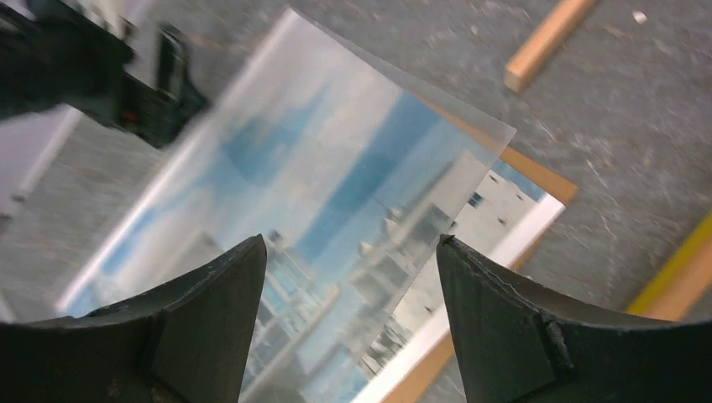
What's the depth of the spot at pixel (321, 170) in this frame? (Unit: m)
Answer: Roughly 0.309 m.
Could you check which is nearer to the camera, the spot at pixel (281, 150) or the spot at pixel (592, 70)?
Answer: Closer: the spot at pixel (592, 70)
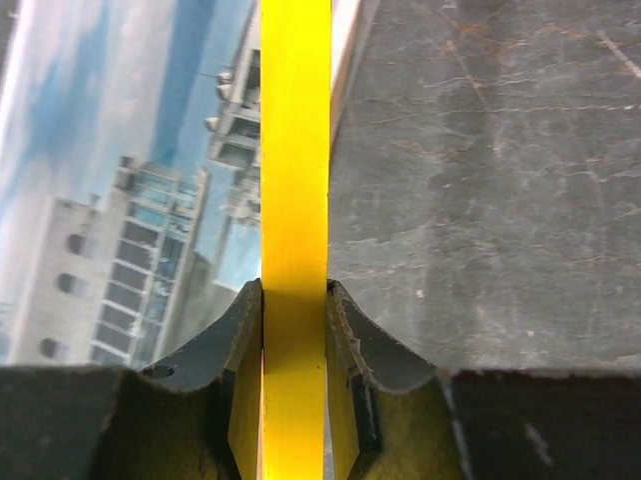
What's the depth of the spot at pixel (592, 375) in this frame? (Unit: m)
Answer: Roughly 0.034 m.
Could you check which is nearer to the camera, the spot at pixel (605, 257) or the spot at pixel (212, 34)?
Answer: Closer: the spot at pixel (605, 257)
